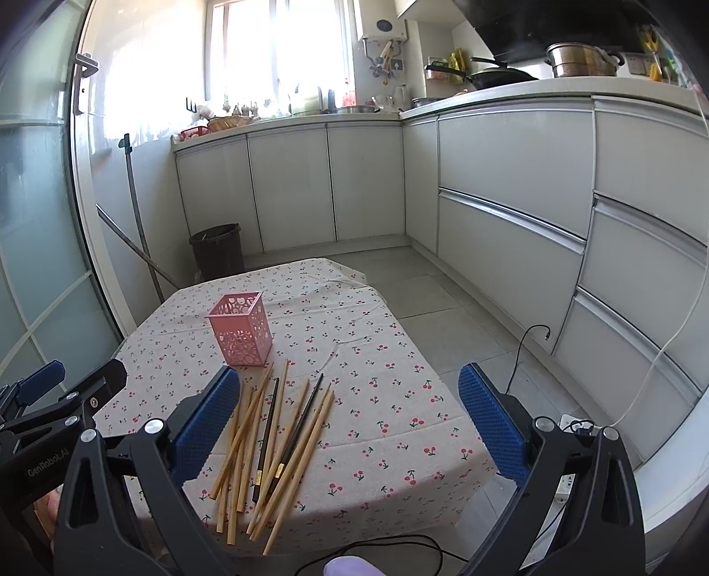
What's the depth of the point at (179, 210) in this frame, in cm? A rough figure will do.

117 cm

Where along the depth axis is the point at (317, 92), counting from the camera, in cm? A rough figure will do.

140 cm

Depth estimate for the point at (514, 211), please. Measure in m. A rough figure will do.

0.66 m

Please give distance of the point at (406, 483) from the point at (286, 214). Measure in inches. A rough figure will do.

53 in

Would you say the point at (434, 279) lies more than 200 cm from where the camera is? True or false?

false

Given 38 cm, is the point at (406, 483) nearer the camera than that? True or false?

true

